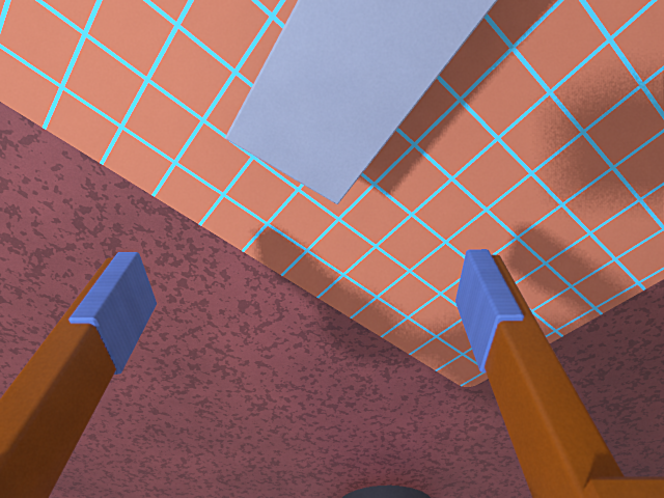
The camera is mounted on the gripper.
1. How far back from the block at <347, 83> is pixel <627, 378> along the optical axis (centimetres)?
~14.2 cm.
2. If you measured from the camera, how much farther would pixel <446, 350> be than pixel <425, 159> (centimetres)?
~7.1 cm.
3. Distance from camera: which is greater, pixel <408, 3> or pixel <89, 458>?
Pixel <89, 458>.
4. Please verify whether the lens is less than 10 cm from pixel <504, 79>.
No.
